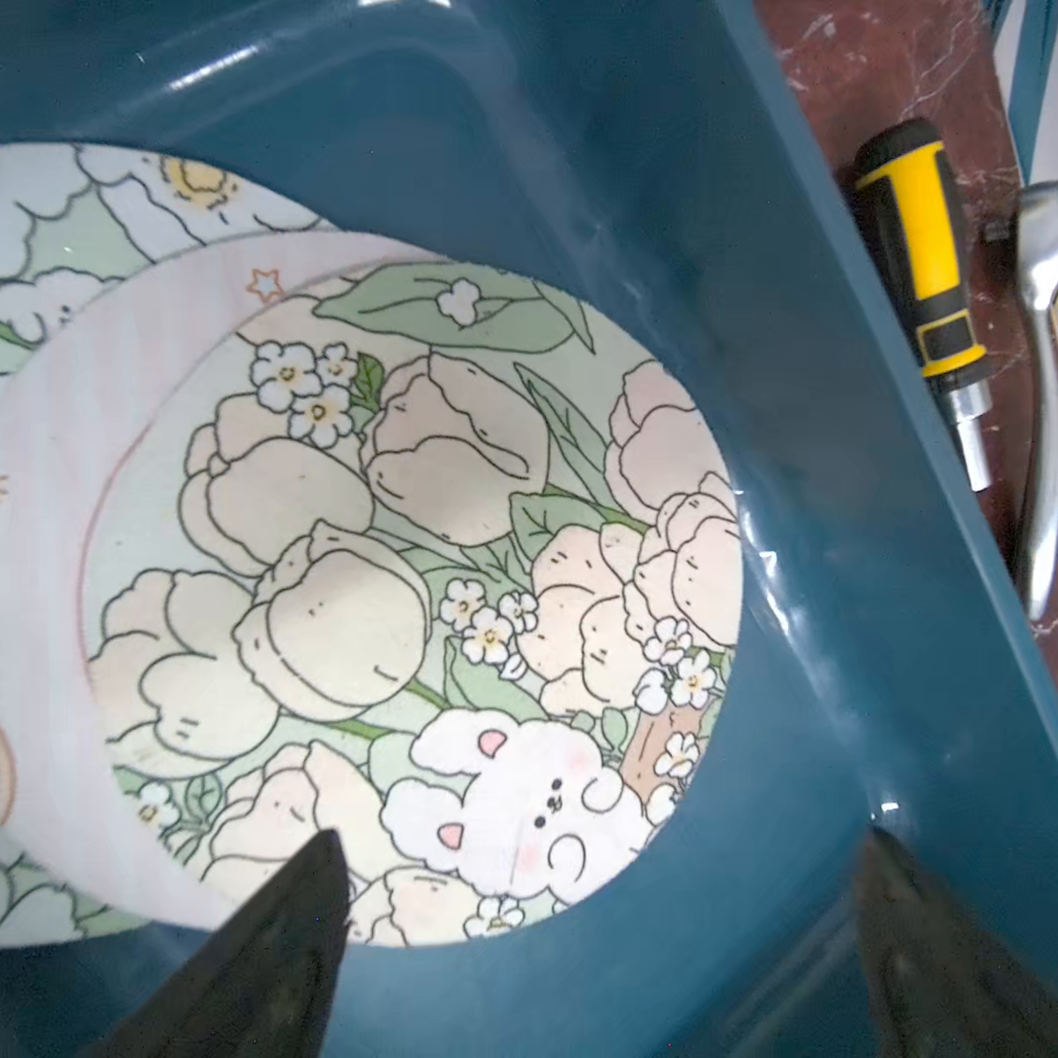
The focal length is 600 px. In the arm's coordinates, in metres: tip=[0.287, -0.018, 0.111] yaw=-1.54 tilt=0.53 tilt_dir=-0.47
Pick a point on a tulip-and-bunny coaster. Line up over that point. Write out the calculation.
Tulip-and-bunny coaster: at (425, 587)
Going straight down, the gripper lands at: (525, 706)
Error right in the picture ≈ -0.027 m
Error up in the picture ≈ 0.033 m
Picture right, in the arm's axes = (cos(yaw), sin(yaw)) = (cos(-1.54), sin(-1.54)) = (0.031, -1.000)
Picture up, in the arm's axes = (-sin(yaw), cos(yaw)) = (1.000, 0.031)
Move = error right × picture right + error up × picture up = -0.027 × (0.031, -1.000) + 0.033 × (1.000, 0.031) = (0.032, 0.028) m
New position = tip + move = (0.287, -0.018) + (0.032, 0.028) = (0.319, 0.010) m
Distance to move = √(0.032² + 0.028²) = 0.043 m
Lined up before moving (within 0.02 m)? 0.043 ≥ 0.02, so no
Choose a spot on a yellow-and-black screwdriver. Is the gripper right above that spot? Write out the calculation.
Yellow-and-black screwdriver: at (923, 274)
Going straight down, the gripper lands at: (525, 706)
Error right in the picture ≈ 0.127 m
Error up in the picture ≈ 0.125 m
Picture right, in the arm's axes = (cos(yaw), sin(yaw)) = (cos(-1.54), sin(-1.54)) = (0.031, -1.000)
Picture up, in the arm's axes = (-sin(yaw), cos(yaw)) = (1.000, 0.031)
Move = error right × picture right + error up × picture up = 0.127 × (0.031, -1.000) + 0.125 × (1.000, 0.031) = (0.129, -0.123) m
New position = tip + move = (0.287, -0.018) + (0.129, -0.123) = (0.416, -0.141) m
Distance to move = √(0.129² + (-0.123)²) = 0.178 m
Lined up (within 0.02 m)? 0.178 ≥ 0.02, so no
